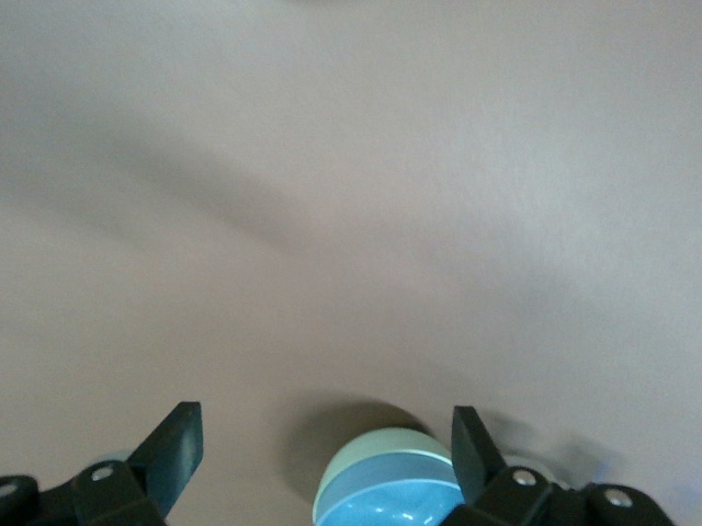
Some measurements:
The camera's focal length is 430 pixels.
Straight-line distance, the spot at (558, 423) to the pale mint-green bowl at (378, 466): 185 millimeters.
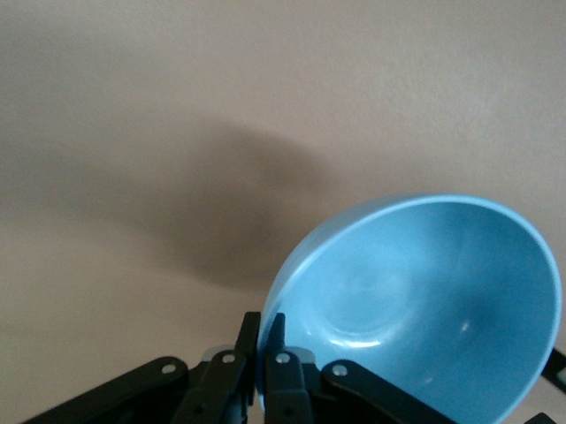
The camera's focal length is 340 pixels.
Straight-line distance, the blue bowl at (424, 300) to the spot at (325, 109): 155 millimeters.
